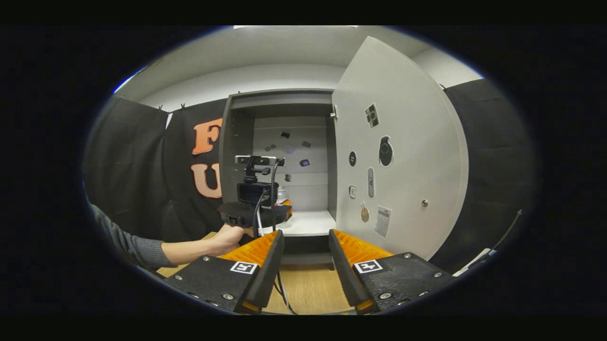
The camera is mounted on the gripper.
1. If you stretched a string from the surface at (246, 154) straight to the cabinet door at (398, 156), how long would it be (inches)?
25.7 in
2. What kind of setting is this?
Indoors, in a room with black curtains
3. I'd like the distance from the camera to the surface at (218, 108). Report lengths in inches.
37.2 in
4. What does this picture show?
A fisheye view past a gripper's two orange-tipped jaws shows an open grey cabinet with stickers on its door, while a person's hand reaches in from the left holding a black device.
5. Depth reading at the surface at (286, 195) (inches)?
22.8 in
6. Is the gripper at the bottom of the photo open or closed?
Open
